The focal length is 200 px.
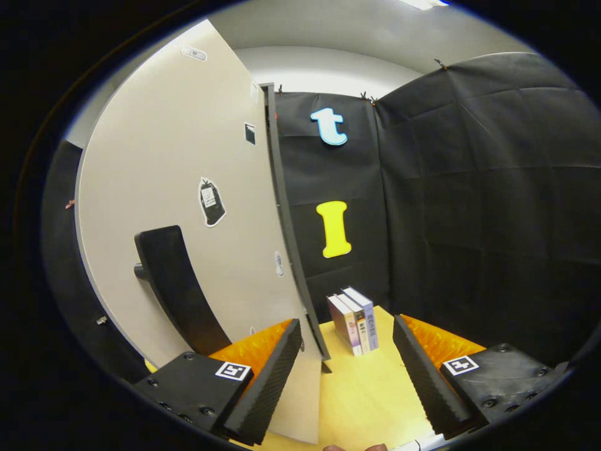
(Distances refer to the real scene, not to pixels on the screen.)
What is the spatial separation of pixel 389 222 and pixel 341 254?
340 millimetres

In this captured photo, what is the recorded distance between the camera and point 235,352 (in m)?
0.088

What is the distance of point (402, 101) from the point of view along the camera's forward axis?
80.5 cm

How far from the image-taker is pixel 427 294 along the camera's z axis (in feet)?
2.863

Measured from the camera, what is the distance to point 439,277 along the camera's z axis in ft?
2.614

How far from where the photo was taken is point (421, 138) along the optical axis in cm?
77.1

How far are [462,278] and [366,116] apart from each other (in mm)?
1146

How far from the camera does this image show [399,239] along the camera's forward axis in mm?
1024

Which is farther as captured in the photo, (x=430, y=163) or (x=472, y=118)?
(x=430, y=163)

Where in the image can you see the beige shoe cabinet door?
(188, 220)

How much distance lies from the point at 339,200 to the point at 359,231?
0.214m

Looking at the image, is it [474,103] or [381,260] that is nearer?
[474,103]

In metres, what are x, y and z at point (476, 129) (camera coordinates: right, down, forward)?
(0.626, -0.442, 0.474)

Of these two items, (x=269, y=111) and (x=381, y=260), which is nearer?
(x=269, y=111)

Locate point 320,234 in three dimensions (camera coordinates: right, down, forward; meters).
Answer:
(0.099, 0.051, 1.002)

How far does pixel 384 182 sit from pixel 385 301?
32.41 inches

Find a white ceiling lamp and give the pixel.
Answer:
(424, 4)

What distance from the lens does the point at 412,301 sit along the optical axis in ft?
3.195

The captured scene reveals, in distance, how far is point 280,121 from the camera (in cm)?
93.0
